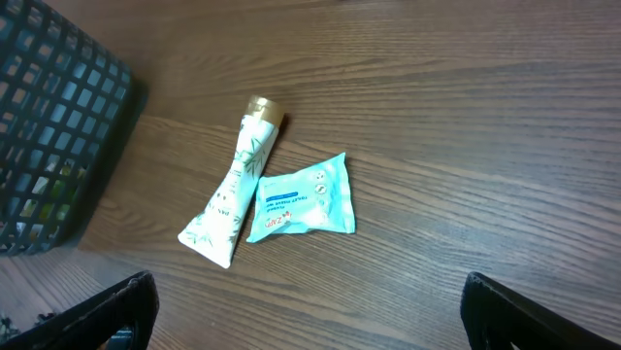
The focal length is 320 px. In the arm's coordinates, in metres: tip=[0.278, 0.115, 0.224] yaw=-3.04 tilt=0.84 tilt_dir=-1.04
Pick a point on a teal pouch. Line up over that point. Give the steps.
Teal pouch: pixel (303, 197)
Where the gripper would land: (411, 280)
Offset right in the picture ≈ -0.103 m
Offset up in the picture ≈ 0.084 m
Picture right, in the arm's axes = (cos(yaw), sin(yaw)) = (cos(-3.04), sin(-3.04)) = (-0.995, -0.101)
Picture up, in the arm's axes = (-sin(yaw), cos(yaw)) = (0.101, -0.995)
Move = offset right * picture right + offset up * picture up = -0.103 * (-0.995, -0.101) + 0.084 * (0.101, -0.995) = (0.111, -0.073) m
Goal = tip + move = (0.278, 0.115) + (0.111, -0.073) = (0.389, 0.042) m
Length of the move = sqrt(0.111^2 + (-0.073)^2) = 0.133 m
Already lined up (within 0.02 m)? 0.133 >= 0.02, so no
